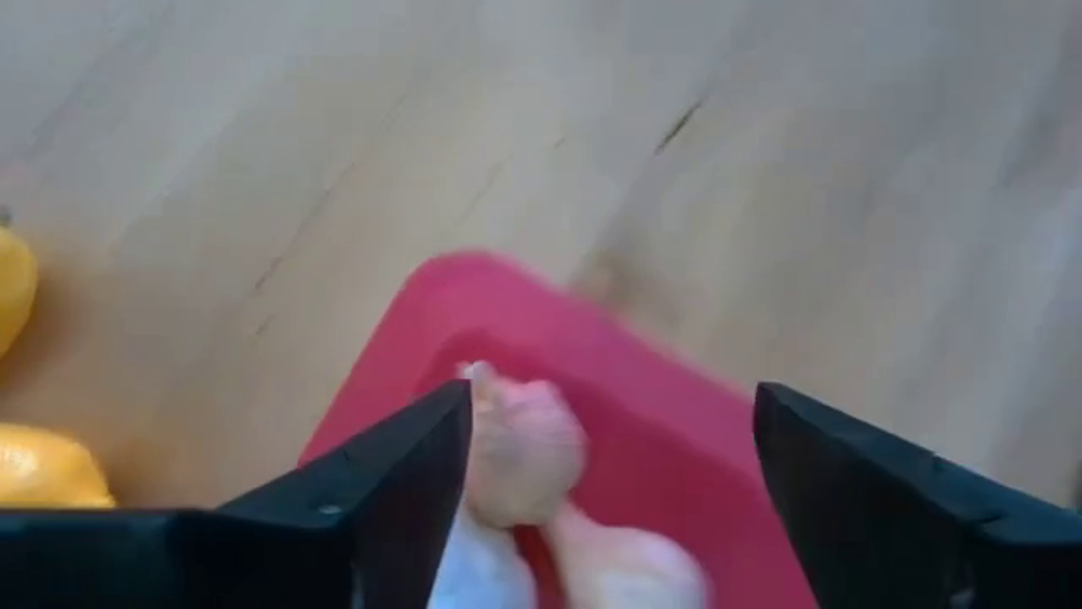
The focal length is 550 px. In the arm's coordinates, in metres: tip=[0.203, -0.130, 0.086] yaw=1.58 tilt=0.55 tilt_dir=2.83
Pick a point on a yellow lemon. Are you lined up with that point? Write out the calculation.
Yellow lemon: at (51, 472)
Going straight down, the gripper lands at: (523, 405)
Gap right in the picture ≈ -0.138 m
Gap up in the picture ≈ -0.019 m
Picture right, in the arm's axes = (cos(yaw), sin(yaw)) = (cos(1.58), sin(1.58)) = (-0.009, 1.000)
Picture up, in the arm's axes = (-sin(yaw), cos(yaw)) = (-1.000, -0.009)
Move = gap right × picture right + gap up × picture up = -0.138 × (-0.009, 1.000) + (-0.019) × (-1.000, -0.009) = (0.020, -0.138) m
Goal = tip + move = (0.203, -0.130) + (0.020, -0.138) = (0.223, -0.268) m
Length of the move = √(0.020² + (-0.138)²) = 0.139 m
Lined up (within 0.02 m)? 0.139 ≥ 0.02, so no
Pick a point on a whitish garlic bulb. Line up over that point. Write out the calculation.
Whitish garlic bulb: at (519, 455)
Going straight down, the gripper lands at: (523, 405)
Gap right in the picture ≈ -0.006 m
Gap up in the picture ≈ -0.015 m
Picture right, in the arm's axes = (cos(yaw), sin(yaw)) = (cos(1.58), sin(1.58)) = (-0.009, 1.000)
Picture up, in the arm's axes = (-sin(yaw), cos(yaw)) = (-1.000, -0.009)
Move = gap right × picture right + gap up × picture up = -0.006 × (-0.009, 1.000) + (-0.015) × (-1.000, -0.009) = (0.015, -0.006) m
Goal = tip + move = (0.203, -0.130) + (0.015, -0.006) = (0.218, -0.136) m
Length of the move = √(0.015² + (-0.006)²) = 0.016 m
Lined up already (within 0.02 m)? 0.016 < 0.02, so yes
